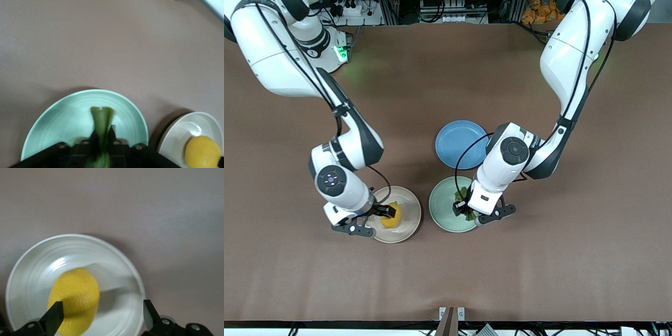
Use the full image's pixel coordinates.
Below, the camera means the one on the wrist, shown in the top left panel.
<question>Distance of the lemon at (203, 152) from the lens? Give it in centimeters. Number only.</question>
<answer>25.5</answer>
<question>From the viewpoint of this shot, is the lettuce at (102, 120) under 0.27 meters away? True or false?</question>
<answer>True</answer>
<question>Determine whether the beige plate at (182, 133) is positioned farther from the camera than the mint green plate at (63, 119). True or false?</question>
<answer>True</answer>
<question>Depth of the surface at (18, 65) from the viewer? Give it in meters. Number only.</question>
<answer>0.191</answer>
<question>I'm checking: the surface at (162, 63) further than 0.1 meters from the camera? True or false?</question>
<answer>True</answer>
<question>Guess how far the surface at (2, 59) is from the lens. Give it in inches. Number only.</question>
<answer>7.3</answer>
